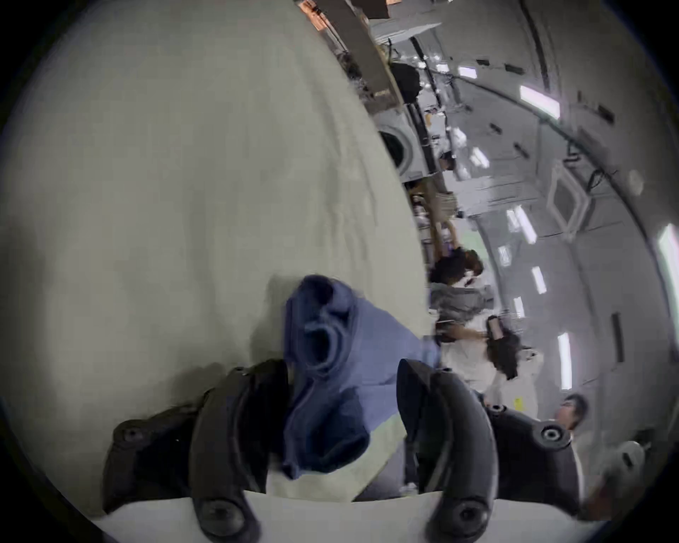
From the lens, the spot at pixel (419, 146) is about 1.142 m away.
The distance of the spot at pixel (419, 146) from the spot at pixel (412, 122) is about 0.187 m.
Judging by eye, the spot at pixel (412, 122) is 1.002 m from the camera.
The camera is separated from the spot at pixel (412, 109) by 0.925 m.
